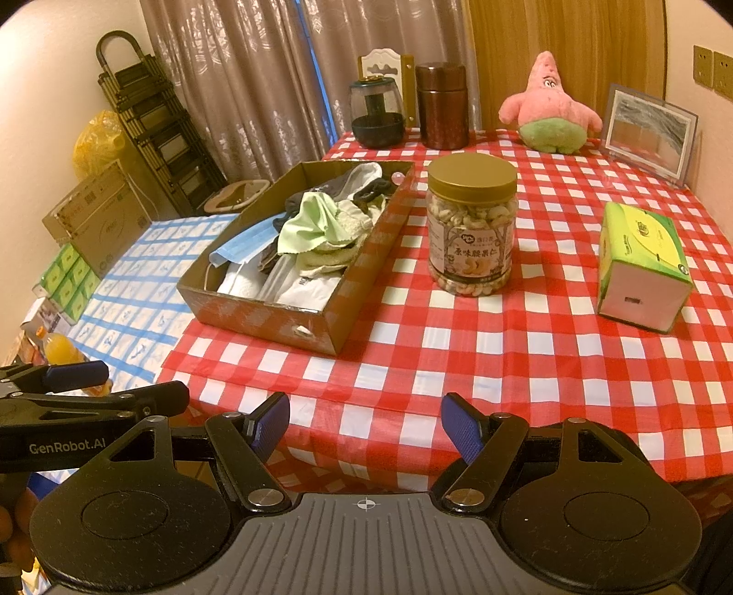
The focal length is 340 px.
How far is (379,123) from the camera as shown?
0.683 metres

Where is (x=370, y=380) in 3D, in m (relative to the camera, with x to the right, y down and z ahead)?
(0.004, 0.060, 0.324)

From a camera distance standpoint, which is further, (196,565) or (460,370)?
(460,370)

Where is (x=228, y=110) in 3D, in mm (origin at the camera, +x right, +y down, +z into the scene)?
(-850, -1274, 1716)

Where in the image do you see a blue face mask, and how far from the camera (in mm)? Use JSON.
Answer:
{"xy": [243, 245], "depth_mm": 436}

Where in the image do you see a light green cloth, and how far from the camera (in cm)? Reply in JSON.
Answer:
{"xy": [307, 224], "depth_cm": 37.7}

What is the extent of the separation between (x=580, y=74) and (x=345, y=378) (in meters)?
0.843

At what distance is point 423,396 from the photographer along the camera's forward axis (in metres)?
0.299

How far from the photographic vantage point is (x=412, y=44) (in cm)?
122.6

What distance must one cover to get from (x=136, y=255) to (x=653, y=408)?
1.673 m

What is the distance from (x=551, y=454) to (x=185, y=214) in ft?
7.627

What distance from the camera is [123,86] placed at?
1.315 meters

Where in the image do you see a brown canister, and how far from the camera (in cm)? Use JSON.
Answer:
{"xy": [442, 105], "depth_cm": 60.5}

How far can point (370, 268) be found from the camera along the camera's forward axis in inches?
15.46

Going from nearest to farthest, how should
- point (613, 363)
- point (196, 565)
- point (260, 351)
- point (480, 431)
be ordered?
1. point (196, 565)
2. point (480, 431)
3. point (613, 363)
4. point (260, 351)

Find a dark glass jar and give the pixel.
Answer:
[378, 112]

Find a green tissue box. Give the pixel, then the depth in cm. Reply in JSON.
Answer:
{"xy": [646, 266], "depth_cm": 24.1}

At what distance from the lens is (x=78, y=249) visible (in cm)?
105.9

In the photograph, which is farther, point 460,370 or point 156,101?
point 156,101

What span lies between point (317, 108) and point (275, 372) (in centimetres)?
170.8

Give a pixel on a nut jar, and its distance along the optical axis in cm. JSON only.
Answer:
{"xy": [470, 224], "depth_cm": 31.3}

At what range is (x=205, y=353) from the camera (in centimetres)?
38.0

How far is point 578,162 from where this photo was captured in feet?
1.833
